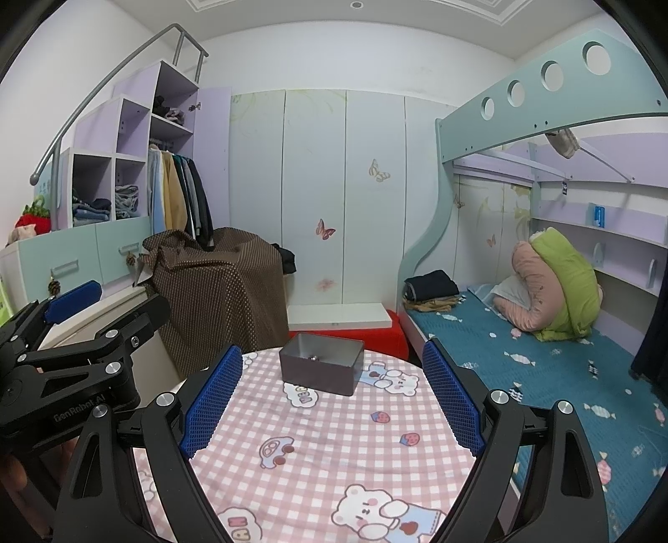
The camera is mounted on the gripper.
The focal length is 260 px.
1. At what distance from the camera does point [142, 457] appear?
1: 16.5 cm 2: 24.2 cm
2
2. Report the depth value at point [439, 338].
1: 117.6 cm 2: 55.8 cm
1
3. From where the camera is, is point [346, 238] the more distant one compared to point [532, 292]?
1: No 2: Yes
2
